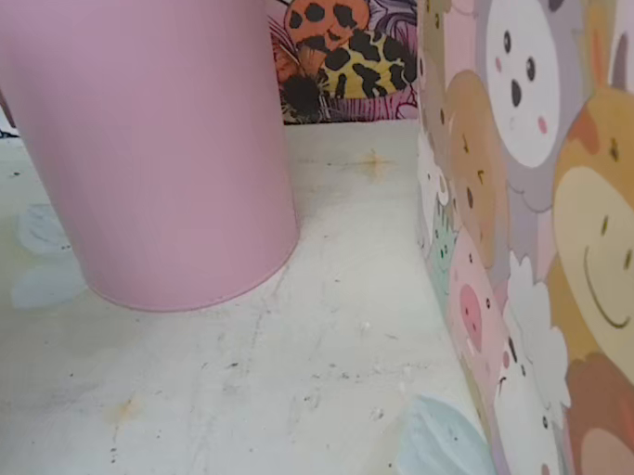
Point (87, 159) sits 10.5 in from the camera.
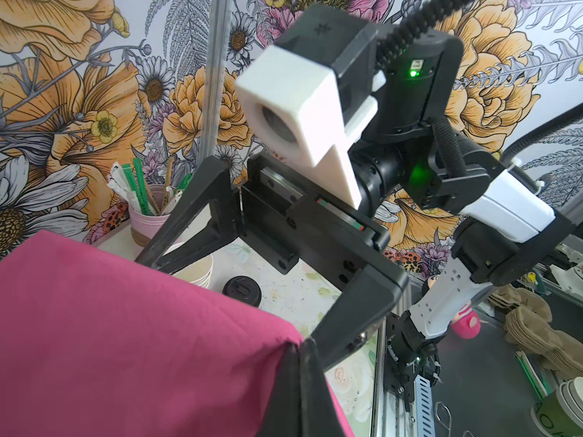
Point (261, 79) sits 3.3 in from the camera.
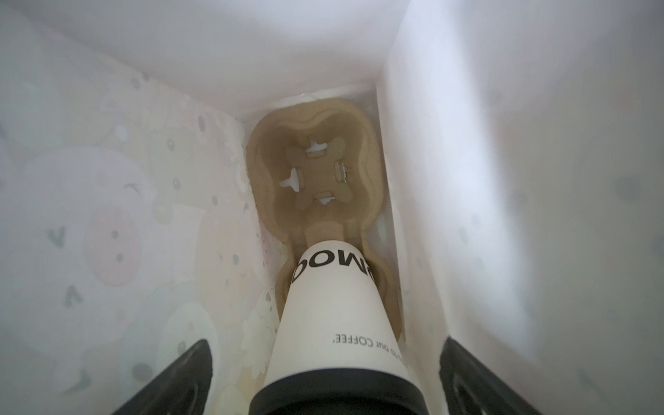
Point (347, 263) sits 5.8 in from the camera.
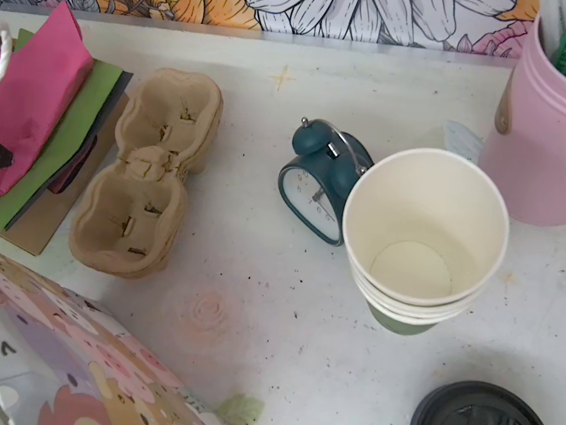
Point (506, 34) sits 18.1 in from the camera.
